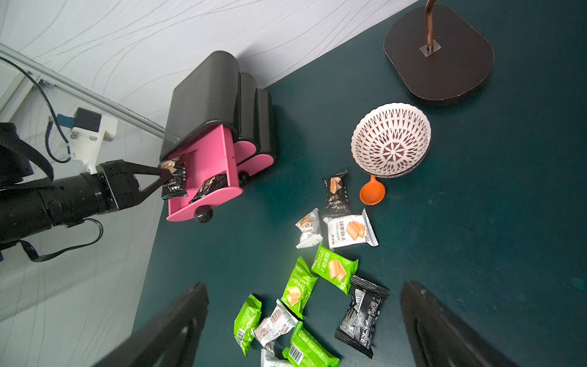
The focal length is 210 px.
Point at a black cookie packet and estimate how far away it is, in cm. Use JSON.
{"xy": [353, 333], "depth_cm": 29.4}
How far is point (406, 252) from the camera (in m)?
0.300
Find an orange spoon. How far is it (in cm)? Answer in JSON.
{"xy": [371, 194], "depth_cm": 35.0}
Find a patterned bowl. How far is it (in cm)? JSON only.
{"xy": [390, 140], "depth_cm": 35.4}
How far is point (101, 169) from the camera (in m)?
0.292
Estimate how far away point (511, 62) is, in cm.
31.4
